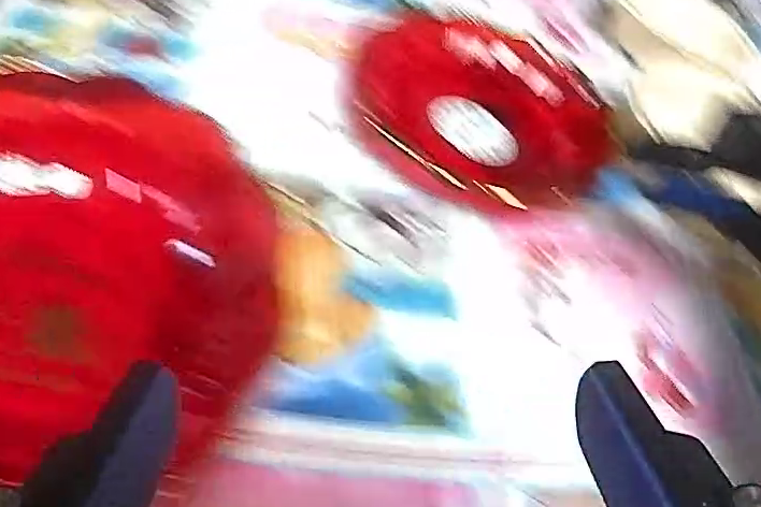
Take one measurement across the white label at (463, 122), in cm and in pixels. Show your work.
Physical size ≈ 5.9 cm
Endpoints: (434, 99), (511, 161)
Size in pixels = √((511 - 434)² + (161 - 99)²) = 99 px
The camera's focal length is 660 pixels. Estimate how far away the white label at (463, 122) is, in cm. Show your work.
Distance from the camera = focal length × physical size / size in pixels = 660 × 5.9 / 99 = 39.3 cm
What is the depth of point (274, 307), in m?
0.265
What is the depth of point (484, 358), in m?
0.278
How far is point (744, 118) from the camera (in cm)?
23.4
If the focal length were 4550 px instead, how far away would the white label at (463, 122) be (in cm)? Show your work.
Distance from the camera = focal length × physical size / size in pixels = 4550 × 5.9 / 99 = 271.2 cm
